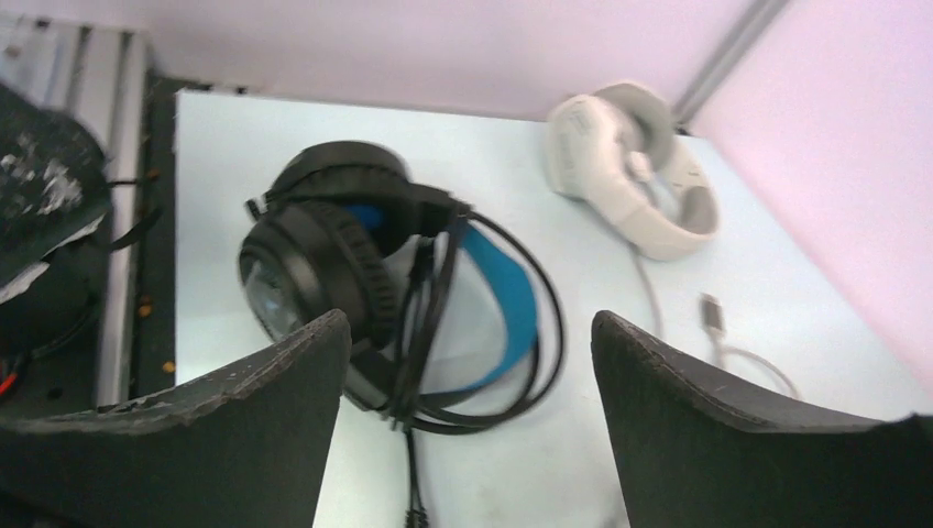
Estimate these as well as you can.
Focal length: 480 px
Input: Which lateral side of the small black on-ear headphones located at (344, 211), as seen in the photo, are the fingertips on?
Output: right
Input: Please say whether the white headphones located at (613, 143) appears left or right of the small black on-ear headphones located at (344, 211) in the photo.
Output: right
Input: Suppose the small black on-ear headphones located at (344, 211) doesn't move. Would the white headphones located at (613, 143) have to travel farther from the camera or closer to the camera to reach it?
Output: closer
